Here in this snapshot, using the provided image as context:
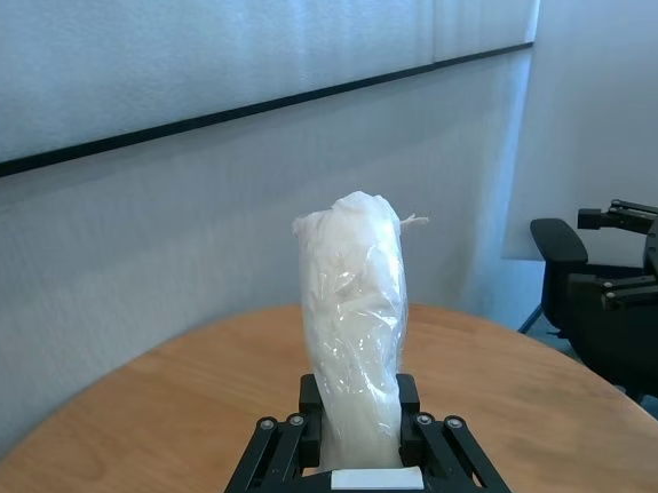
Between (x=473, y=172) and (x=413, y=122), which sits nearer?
(x=413, y=122)

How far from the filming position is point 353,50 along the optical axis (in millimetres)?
637

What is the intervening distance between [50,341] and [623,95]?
1.193m

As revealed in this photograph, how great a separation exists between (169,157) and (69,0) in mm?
164

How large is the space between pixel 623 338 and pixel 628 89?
0.556 m

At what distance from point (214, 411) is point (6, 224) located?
253 mm

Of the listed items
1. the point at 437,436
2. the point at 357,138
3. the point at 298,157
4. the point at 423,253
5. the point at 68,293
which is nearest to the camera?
the point at 437,436

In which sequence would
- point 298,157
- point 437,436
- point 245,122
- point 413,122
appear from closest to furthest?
point 437,436, point 245,122, point 298,157, point 413,122

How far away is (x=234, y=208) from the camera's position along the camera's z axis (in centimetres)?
57.5

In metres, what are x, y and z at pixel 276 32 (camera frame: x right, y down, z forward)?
(-0.062, -0.252, 0.535)

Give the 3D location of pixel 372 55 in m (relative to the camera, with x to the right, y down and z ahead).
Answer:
(0.064, -0.281, 0.668)

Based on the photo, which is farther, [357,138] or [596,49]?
[596,49]

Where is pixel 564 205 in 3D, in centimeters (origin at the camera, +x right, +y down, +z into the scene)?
(61.9, -10.8, 117.4)

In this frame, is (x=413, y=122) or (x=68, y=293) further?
(x=413, y=122)

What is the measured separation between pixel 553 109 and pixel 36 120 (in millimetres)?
1106

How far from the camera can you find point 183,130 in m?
0.475

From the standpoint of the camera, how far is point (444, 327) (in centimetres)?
51.3

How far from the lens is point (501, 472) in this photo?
0.343 m

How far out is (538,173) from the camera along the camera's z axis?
118.1 cm

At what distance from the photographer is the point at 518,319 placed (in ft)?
5.303

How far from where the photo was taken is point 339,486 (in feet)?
0.335

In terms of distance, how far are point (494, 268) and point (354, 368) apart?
1.280m

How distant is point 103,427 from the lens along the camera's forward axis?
0.426m
